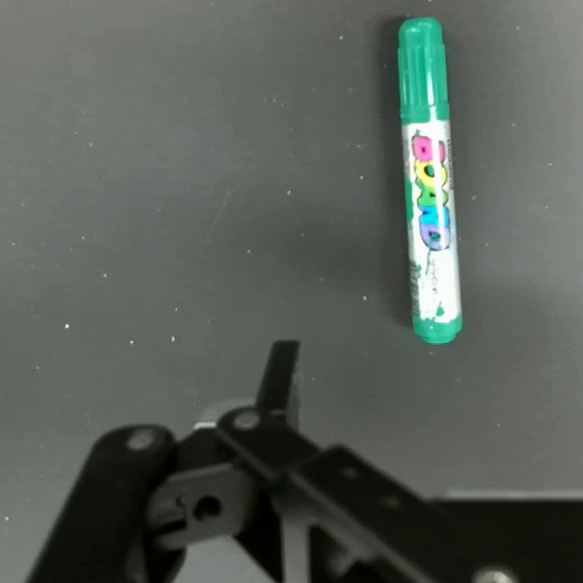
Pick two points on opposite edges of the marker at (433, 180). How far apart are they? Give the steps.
Physical size ≈ 1.7 cm
Edges: (405, 182), (452, 179)
Apparent size = √((452 - 405)² + (182 - 179)²) = 47 px
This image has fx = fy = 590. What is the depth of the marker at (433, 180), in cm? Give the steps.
Depth = focal length × physical size / apparent size = 590 × 1.7 / 47 = 21.3 cm
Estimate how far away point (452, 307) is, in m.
0.23
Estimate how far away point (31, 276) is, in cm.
24.9
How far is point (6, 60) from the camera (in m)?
0.22
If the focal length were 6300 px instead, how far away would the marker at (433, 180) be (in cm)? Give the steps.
Depth = focal length × physical size / apparent size = 6300 × 1.7 / 47 = 227.9 cm
